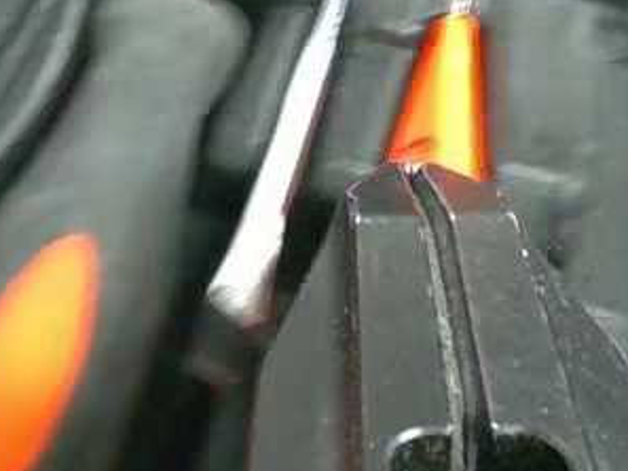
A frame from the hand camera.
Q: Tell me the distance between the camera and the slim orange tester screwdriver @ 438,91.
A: 0.121 metres.
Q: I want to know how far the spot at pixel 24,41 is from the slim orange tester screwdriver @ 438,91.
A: 0.058 metres.
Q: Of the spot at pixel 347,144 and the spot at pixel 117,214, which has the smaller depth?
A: The spot at pixel 117,214.
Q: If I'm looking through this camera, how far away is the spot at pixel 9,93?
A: 0.103 metres.
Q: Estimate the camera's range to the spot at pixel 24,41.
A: 0.107 metres.
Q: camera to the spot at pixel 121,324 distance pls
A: 0.090 metres.
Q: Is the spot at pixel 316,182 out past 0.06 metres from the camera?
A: Yes.
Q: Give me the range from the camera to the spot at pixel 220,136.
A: 0.114 metres.
